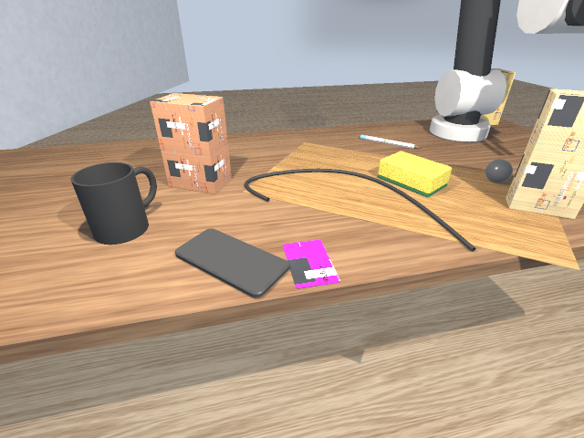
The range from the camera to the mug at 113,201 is 41.9 cm.
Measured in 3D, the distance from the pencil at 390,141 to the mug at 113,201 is 60.0 cm.
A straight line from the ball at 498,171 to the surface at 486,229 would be 16.5 cm long.
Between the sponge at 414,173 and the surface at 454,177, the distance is 12.1 cm.
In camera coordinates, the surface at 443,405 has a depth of 97.5 cm.
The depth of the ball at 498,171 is 58.3 cm.
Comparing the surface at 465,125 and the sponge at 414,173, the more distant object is the surface at 465,125.
